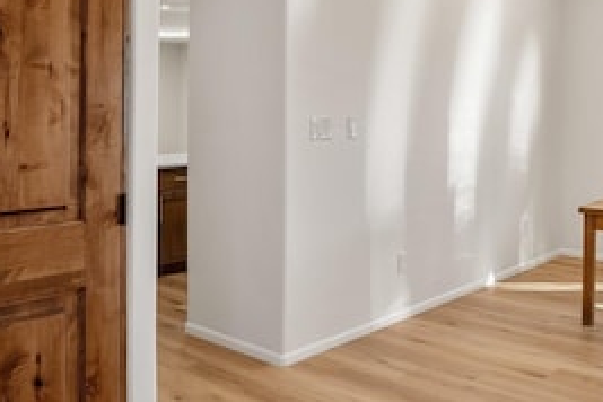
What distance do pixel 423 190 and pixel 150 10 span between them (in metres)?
2.98

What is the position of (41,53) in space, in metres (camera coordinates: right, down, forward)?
(-0.73, -0.43, 2.08)

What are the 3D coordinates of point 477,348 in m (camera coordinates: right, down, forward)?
(1.02, 0.83, 4.30)

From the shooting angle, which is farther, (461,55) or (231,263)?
(461,55)

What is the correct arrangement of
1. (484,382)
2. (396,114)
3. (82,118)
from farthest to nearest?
(396,114) > (484,382) > (82,118)

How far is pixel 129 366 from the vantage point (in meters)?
2.38

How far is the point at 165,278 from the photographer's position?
594 cm

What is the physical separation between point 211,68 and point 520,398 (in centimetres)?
242

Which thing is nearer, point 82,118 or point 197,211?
point 82,118

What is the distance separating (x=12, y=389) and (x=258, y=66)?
230 cm

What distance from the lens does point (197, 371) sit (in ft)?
13.1

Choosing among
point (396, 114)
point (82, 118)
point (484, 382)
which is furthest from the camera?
point (396, 114)

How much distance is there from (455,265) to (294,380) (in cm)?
191

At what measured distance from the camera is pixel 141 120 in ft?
7.60

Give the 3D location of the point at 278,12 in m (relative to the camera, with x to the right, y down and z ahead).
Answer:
(-0.12, -1.02, 3.85)

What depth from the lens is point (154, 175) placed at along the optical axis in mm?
2419

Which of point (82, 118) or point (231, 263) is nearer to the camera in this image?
point (82, 118)

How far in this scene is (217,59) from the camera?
13.8ft

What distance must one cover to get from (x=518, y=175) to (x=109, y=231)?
4478mm

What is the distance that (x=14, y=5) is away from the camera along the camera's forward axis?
2.01m

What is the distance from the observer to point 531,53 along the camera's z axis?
611 cm

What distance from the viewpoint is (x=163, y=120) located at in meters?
7.72

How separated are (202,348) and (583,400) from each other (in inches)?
81.2
